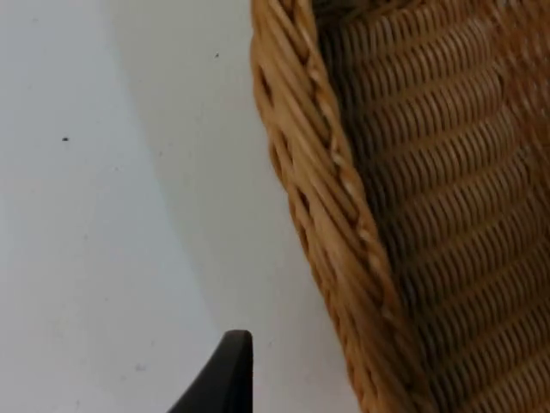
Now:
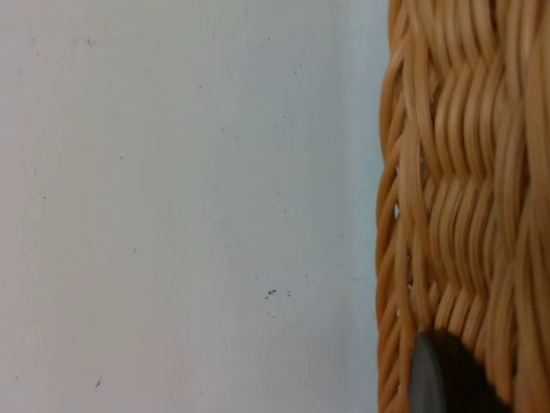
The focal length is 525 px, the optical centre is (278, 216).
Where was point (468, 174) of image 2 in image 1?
moved
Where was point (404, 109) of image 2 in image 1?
moved
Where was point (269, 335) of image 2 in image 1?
out of view
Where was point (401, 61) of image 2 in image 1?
moved
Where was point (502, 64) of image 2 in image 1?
moved
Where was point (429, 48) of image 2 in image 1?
moved
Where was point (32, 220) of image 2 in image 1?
out of view
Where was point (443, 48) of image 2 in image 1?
moved
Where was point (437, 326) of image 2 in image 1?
moved
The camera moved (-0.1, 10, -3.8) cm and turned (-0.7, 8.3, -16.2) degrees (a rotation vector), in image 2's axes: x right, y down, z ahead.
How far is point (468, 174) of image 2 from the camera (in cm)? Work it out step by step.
Match in image 1: it moved, so can't triangulate
Estimated depth: about 10.9 cm
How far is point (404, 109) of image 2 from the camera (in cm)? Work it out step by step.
Match in image 1: it moved, so can't triangulate
Estimated depth: about 12.7 cm
